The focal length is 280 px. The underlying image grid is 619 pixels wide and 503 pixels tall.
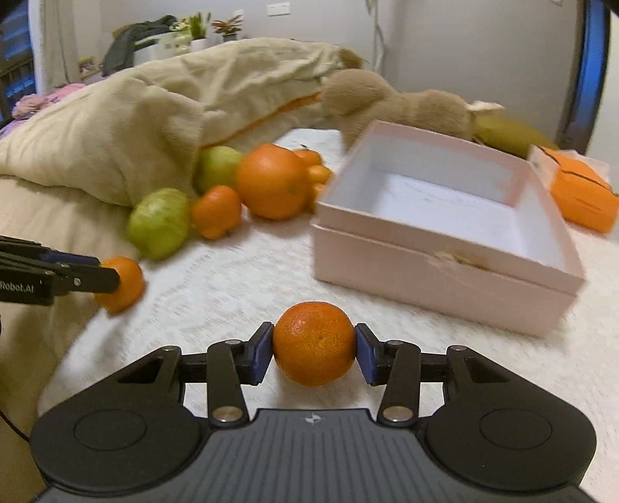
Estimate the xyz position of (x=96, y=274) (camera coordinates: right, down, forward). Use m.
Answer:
(-0.150, 0.009, 0.160)

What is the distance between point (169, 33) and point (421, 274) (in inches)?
99.60

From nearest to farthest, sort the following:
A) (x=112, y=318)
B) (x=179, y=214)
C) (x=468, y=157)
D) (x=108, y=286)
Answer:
(x=108, y=286) < (x=112, y=318) < (x=179, y=214) < (x=468, y=157)

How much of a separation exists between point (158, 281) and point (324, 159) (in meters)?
0.263

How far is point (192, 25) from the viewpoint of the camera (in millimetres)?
1408

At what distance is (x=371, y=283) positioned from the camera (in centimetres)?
20.7

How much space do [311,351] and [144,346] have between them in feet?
0.462

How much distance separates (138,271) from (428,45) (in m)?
1.848

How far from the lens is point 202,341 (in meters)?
0.188

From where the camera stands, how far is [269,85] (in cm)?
43.3

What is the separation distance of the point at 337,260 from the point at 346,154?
23.6 cm

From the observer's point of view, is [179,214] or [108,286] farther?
[179,214]

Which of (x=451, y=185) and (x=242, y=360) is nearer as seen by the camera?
(x=242, y=360)

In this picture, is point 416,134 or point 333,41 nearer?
point 416,134

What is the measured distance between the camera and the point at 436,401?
15.2 centimetres

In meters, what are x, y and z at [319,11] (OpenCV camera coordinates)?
(0.040, -1.556, 1.312)

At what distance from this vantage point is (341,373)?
0.406 ft

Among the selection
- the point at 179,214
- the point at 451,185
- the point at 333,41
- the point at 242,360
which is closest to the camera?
the point at 242,360

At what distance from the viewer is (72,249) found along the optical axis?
222mm

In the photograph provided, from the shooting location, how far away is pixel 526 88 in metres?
1.160

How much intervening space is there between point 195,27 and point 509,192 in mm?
2196

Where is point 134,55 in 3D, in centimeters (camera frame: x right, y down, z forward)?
(-141.7, -163.7, 153.8)

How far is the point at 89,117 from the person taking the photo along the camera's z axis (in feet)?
0.677
